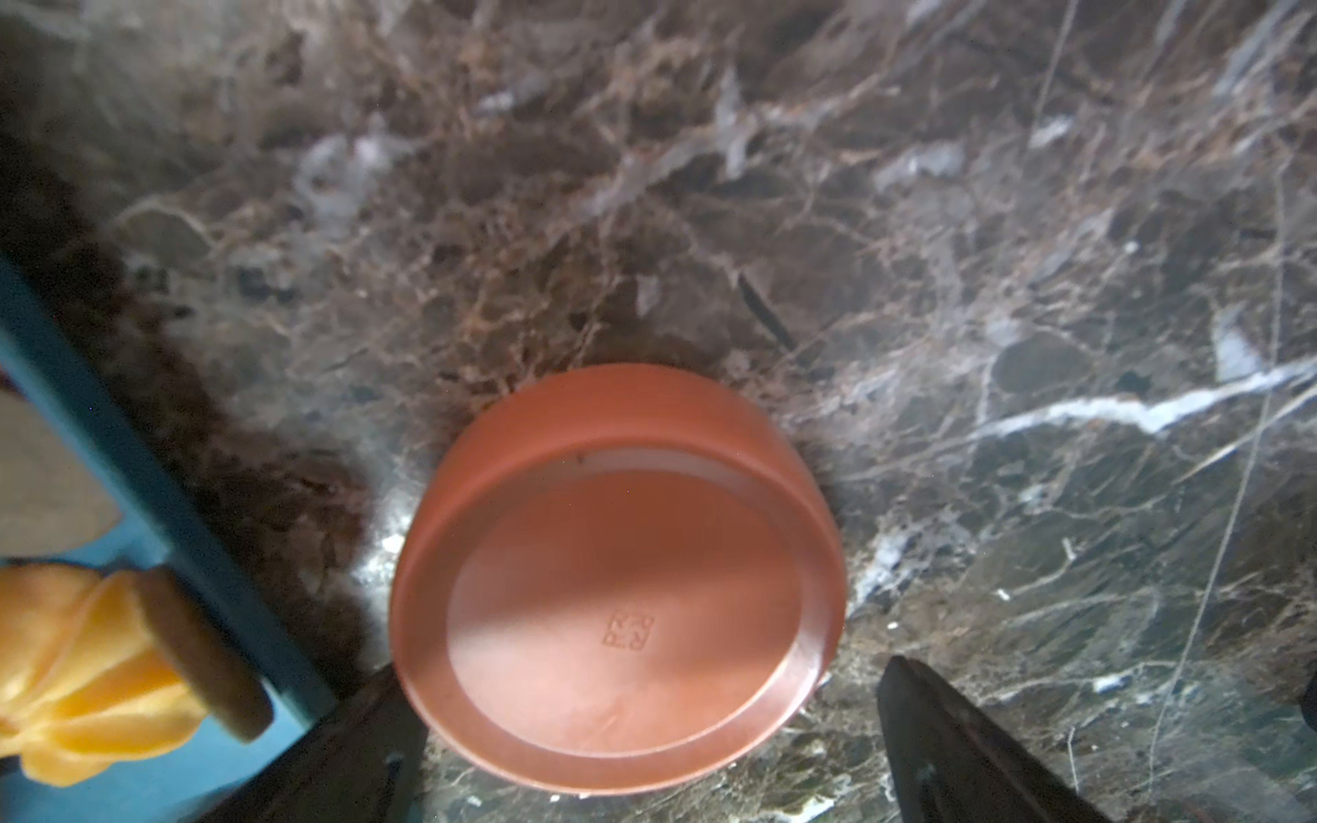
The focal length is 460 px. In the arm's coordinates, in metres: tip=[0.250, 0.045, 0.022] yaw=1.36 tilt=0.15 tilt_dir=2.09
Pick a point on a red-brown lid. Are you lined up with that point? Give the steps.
Red-brown lid: pixel (619, 604)
Going straight down, the gripper lands at: (655, 686)
Error right in the image ≈ -0.007 m
Error up in the image ≈ 0.028 m
Image right, in the arm's axes = (cos(yaw), sin(yaw)) = (cos(1.36), sin(1.36)) = (0.209, 0.978)
Image up, in the arm's axes = (-sin(yaw), cos(yaw)) = (-0.978, 0.209)
Move = error right × image right + error up × image up = -0.007 × (0.209, 0.978) + 0.028 × (-0.978, 0.209) = (-0.029, -0.001) m
Goal = tip + move = (0.250, 0.045) + (-0.029, -0.001) = (0.221, 0.044) m
Distance to move = √((-0.029)² + (-0.001)²) = 0.029 m
Lined up (within 0.02 m)? 0.029 ≥ 0.02, so no
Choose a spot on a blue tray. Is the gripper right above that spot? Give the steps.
Blue tray: pixel (153, 790)
Going straight down, the gripper lands at: (655, 686)
Error right in the image ≈ -0.110 m
Error up in the image ≈ -0.025 m
Image right, in the arm's axes = (cos(yaw), sin(yaw)) = (cos(1.36), sin(1.36)) = (0.209, 0.978)
Image up, in the arm's axes = (-sin(yaw), cos(yaw)) = (-0.978, 0.209)
Move = error right × image right + error up × image up = -0.110 × (0.209, 0.978) + (-0.025) × (-0.978, 0.209) = (0.001, -0.113) m
Goal = tip + move = (0.250, 0.045) + (0.001, -0.113) = (0.251, -0.068) m
Distance to move = √(0.001² + (-0.113)²) = 0.113 m
Lined up (within 0.02 m)? 0.113 ≥ 0.02, so no
